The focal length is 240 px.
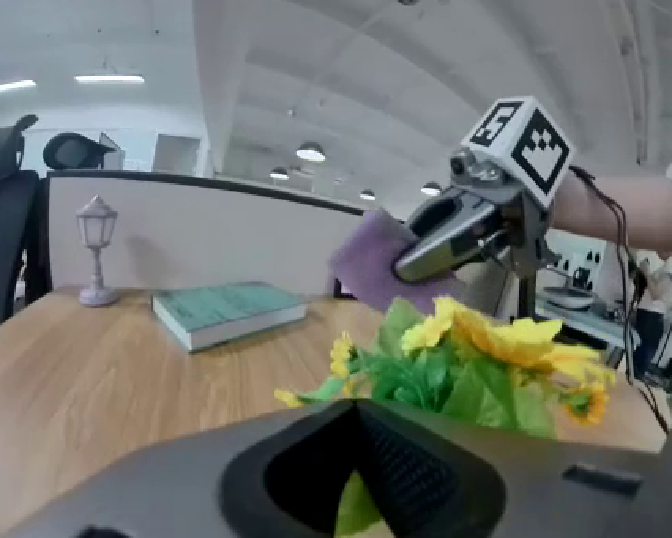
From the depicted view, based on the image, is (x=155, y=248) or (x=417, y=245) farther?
(x=155, y=248)

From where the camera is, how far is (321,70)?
3184mm

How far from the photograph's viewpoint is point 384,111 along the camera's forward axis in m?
4.01

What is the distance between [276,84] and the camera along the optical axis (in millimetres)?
3587

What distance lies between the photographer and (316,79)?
134.49 inches

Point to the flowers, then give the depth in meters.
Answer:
[499,349], 0.090 meters

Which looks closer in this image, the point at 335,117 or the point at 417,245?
the point at 417,245

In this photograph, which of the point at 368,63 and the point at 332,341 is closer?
the point at 332,341

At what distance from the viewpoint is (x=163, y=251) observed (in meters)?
0.46

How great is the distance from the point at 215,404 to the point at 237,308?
191 millimetres

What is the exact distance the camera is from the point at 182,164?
151.08 inches

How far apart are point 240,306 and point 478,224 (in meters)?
0.36

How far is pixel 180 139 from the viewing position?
12.109 ft

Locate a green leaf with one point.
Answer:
[355,504]

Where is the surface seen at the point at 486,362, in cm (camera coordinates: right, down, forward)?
(7.0, 4.3, 9.3)

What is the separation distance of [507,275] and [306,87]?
4319 mm

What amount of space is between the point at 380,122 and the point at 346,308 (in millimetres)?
4947

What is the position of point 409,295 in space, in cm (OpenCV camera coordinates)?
(6.9, 2.5, 21.7)

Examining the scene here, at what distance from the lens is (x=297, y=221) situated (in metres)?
0.59
